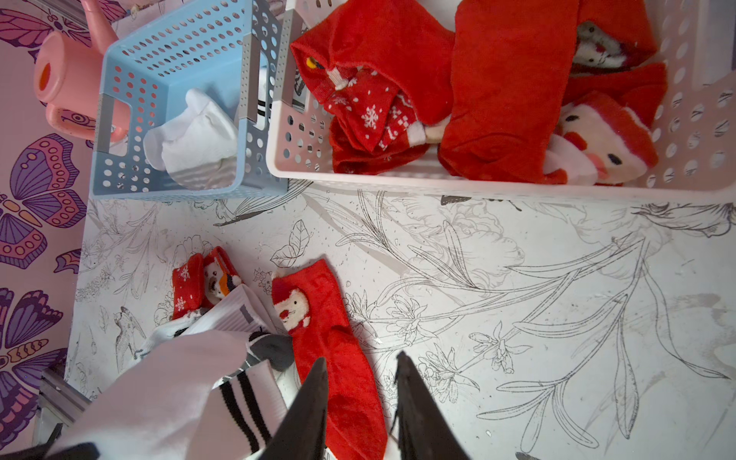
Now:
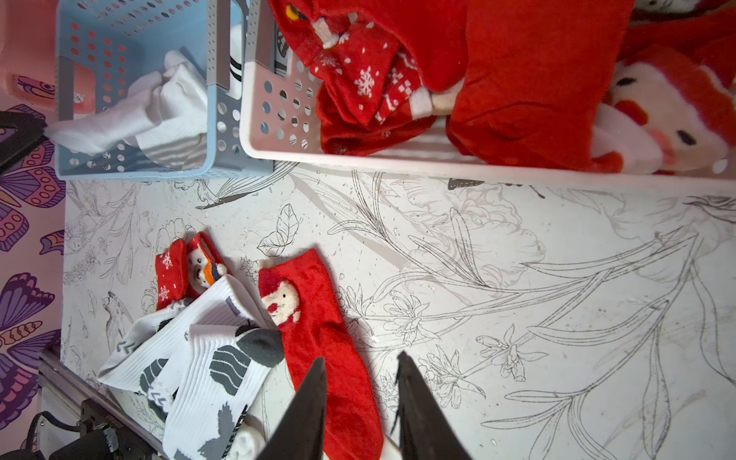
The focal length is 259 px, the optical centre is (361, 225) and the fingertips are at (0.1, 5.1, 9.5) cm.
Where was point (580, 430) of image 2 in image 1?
[563, 415]
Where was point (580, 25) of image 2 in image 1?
[536, 76]
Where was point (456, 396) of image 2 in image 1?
[453, 390]
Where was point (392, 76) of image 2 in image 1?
[393, 112]
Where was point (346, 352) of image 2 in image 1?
[352, 353]
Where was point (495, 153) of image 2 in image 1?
[475, 172]
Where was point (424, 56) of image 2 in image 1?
[418, 97]
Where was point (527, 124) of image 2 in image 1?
[499, 150]
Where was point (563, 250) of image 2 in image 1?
[539, 254]
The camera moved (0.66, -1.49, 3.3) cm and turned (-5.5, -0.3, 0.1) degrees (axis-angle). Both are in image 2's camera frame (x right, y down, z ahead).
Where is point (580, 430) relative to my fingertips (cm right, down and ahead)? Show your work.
Match in image 1: (563, 415)
Lens distortion: small
With the camera's turn undone = (563, 415) rotated by (5.5, 0.3, -0.1) degrees = (553, 379)
Parallax in y = 379 - 430 = -51 px
Pixels from centre = 379 - 225 = 154 px
Depth = (focal length * move down - pixels from centre * move ahead) / parallax = (259 * (-1.49) - 154 * 3.3) / (-51) = (-385.91 - 508.2) / (-51) = -894.11 / (-51) = 17.5 cm
Right of the camera ~ 14.8 cm
Down from the camera ~ 13.0 cm
Offset = (right, down, depth) - fingertips = (14.8, 13.0, 17.5) - (0.1, 5.1, 9.5) = (14.7, 7.9, 8.0) cm
Between the fingers? no
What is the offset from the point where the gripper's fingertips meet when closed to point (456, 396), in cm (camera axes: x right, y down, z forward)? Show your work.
Match in image 1: (453, 390)
Lens distortion: small
With the camera's turn undone = (453, 390) rotated by (5.5, 0.3, -0.1) degrees = (450, 357)
Parallax in y = 357 - 396 = -39 px
Pixels from centre = 357 - 225 = 132 px
Depth = (focal length * move down - pixels from centre * move ahead) / parallax = (259 * (-1.49) - 132 * 3.3) / (-39) = (-385.91 - 435.6) / (-39) = -821.51 / (-39) = 21.1 cm
Right of the camera ~ 7.8 cm
Down from the camera ~ 13.0 cm
Offset = (right, down, depth) - fingertips = (7.8, 13.0, 21.1) - (0.1, 5.1, 9.5) = (7.7, 7.9, 11.6) cm
Between the fingers? no
